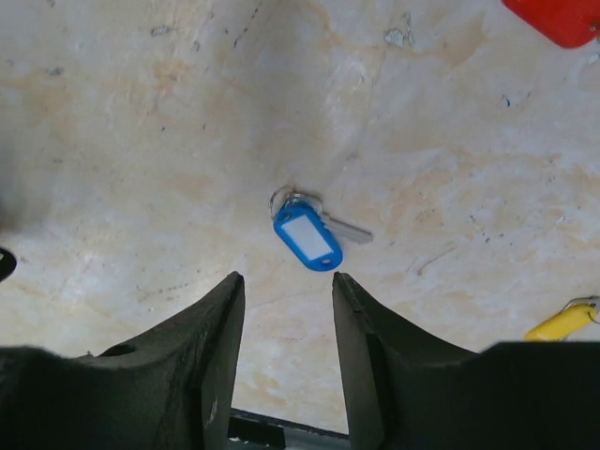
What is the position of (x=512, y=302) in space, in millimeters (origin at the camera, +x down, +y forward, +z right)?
(48, 236, 138)

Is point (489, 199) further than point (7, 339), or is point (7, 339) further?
point (7, 339)

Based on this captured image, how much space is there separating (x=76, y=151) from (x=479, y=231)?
19.9 cm

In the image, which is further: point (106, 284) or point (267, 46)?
point (106, 284)

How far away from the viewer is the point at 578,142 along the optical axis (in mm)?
171

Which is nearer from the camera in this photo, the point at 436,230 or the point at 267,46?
the point at 267,46

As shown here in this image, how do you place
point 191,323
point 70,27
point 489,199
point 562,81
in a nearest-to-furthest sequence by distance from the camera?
point 191,323
point 70,27
point 562,81
point 489,199

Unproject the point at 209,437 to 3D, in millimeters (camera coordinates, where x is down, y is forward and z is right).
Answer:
(48, 84, -21)

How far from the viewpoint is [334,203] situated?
179 mm

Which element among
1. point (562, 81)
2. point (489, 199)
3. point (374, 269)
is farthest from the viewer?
point (374, 269)

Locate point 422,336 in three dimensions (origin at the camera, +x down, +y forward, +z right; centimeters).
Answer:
(2.3, 7.7, 2.6)

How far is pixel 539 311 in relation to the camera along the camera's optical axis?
0.24 meters

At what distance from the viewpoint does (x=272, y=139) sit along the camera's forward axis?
0.516 feet

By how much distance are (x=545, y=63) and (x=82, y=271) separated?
236 millimetres

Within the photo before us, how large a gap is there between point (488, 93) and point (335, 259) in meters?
0.10

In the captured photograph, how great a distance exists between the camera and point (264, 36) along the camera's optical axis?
133 mm

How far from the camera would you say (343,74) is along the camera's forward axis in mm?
144

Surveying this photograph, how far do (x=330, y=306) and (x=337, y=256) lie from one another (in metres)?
0.04

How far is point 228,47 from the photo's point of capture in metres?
0.14

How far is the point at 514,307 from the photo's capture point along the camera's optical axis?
239 mm

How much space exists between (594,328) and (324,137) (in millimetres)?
252

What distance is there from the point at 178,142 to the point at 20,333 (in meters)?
0.16

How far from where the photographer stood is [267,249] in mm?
193
